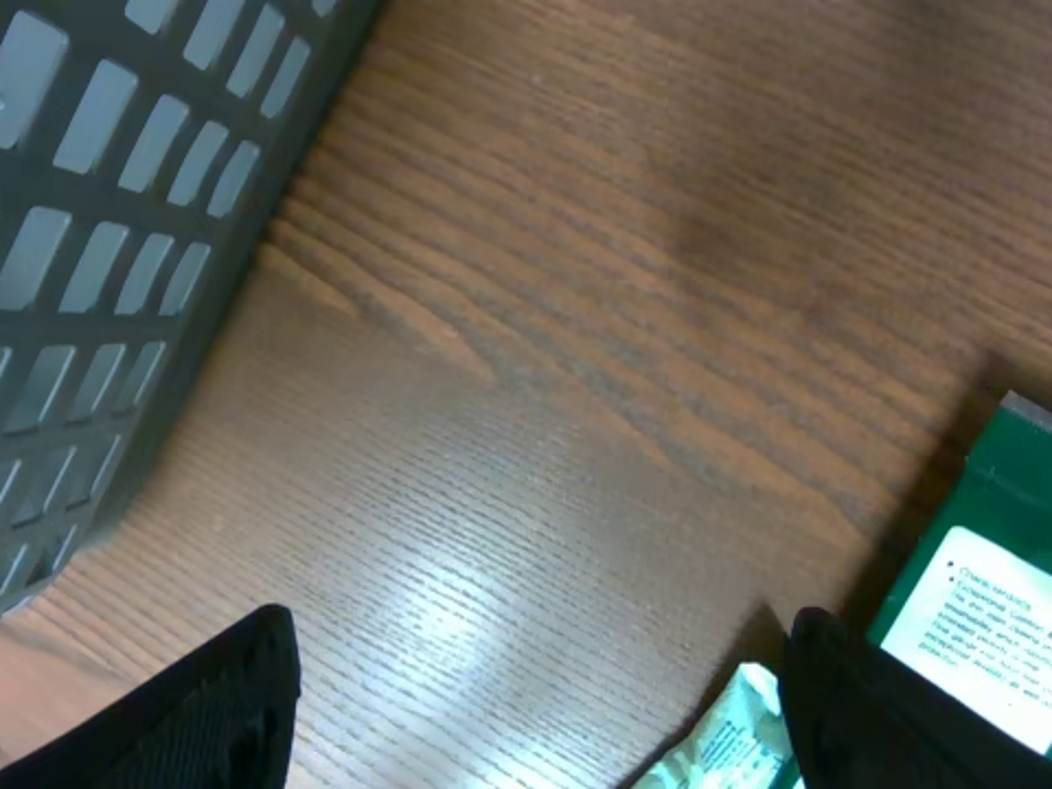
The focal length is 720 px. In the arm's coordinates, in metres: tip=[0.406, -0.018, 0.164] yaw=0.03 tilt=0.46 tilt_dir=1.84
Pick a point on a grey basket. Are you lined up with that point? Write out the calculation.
Grey basket: at (69, 134)
Spot straight below the gripper: (585, 481)
Offset right in the picture ≈ -0.108 m
Offset up in the picture ≈ 0.089 m
Picture right, in the arm's axes = (cos(yaw), sin(yaw)) = (cos(0.03), sin(0.03)) = (1.000, 0.030)
Picture up, in the arm's axes = (-sin(yaw), cos(yaw)) = (-0.030, 1.000)
Move = offset right × picture right + offset up × picture up = -0.108 × (1.000, 0.030) + 0.089 × (-0.030, 1.000) = (-0.111, 0.086) m
Goal = tip + move = (0.406, -0.018) + (-0.111, 0.086) = (0.295, 0.068) m
Distance to move = √((-0.111)² + 0.086²) = 0.140 m
Lined up (within 0.02 m)? 0.140 ≥ 0.02, so no
